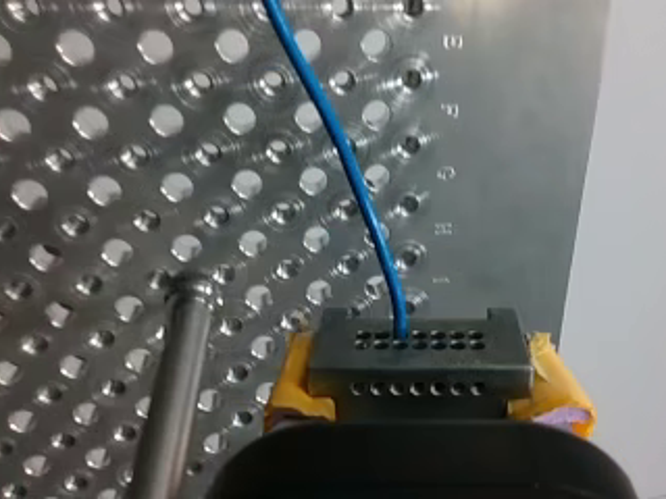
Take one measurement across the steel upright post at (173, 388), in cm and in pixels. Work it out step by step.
True span: about 1.0 cm
Endpoints: (155, 385), (196, 393)
Apparent span = sqrt((196 - 155)^2 + (393 - 385)^2) = 42 px
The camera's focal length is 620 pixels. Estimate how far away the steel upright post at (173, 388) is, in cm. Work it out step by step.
Distance = focal length * true span / apparent span = 620 * 1.0 / 42 = 14.8 cm
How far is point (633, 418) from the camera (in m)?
1.244
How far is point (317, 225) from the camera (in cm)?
20.2
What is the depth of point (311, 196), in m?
0.197
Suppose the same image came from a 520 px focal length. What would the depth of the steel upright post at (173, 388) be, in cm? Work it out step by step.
Distance = focal length * true span / apparent span = 520 * 1.0 / 42 = 12.4 cm
